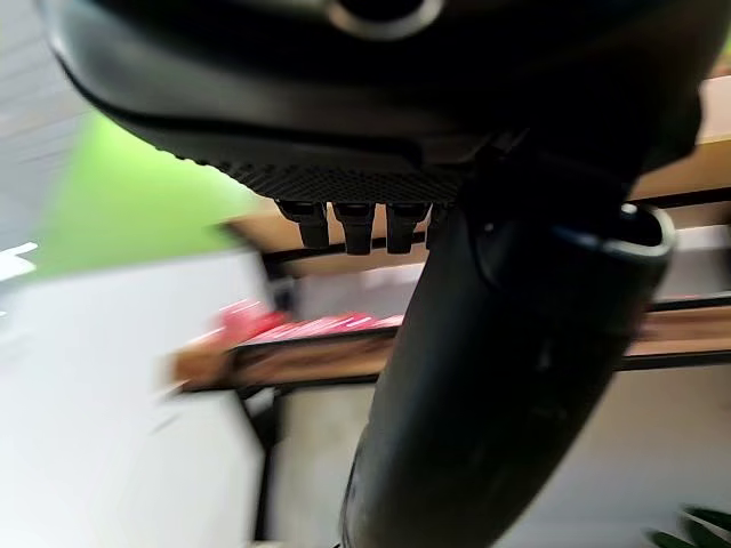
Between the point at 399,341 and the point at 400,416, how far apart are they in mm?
16

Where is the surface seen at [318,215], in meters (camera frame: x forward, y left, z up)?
(0.139, 0.026, 0.028)

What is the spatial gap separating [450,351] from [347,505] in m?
0.084

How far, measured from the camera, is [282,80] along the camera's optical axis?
0.046 metres

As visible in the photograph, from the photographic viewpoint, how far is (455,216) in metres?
0.062

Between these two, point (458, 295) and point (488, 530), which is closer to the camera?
point (458, 295)

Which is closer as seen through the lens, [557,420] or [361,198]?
[557,420]

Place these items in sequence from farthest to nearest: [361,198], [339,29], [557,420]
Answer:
1. [361,198]
2. [557,420]
3. [339,29]

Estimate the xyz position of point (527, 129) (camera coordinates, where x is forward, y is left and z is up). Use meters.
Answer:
(0.052, -0.022, 0.023)

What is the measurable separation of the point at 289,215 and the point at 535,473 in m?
0.115

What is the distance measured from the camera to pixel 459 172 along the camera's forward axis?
0.210 ft

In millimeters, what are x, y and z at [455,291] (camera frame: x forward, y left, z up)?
(61, -13, -1)

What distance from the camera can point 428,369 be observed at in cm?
6.8

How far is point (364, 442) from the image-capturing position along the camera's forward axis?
9.6 centimetres

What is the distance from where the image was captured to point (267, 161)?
0.064m

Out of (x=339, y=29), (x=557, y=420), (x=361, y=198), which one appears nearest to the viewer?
(x=339, y=29)

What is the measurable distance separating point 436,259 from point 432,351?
1.8 centimetres

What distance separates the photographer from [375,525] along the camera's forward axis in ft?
0.317

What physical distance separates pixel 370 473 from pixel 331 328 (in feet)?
1.474

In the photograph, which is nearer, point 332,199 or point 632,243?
point 632,243

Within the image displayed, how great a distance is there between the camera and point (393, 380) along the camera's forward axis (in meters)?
0.079

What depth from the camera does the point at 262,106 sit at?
0.050 metres
